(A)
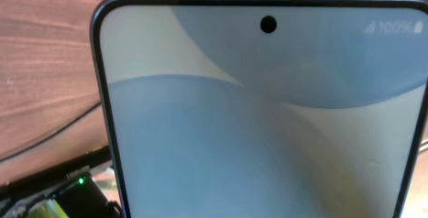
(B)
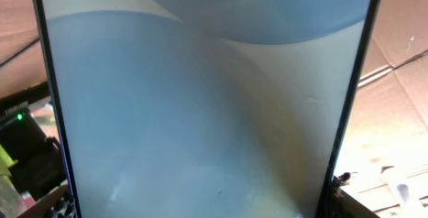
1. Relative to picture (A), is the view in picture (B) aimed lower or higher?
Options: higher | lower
lower
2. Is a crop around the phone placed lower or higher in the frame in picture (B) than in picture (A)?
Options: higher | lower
higher
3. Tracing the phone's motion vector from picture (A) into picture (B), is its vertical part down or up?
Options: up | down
up
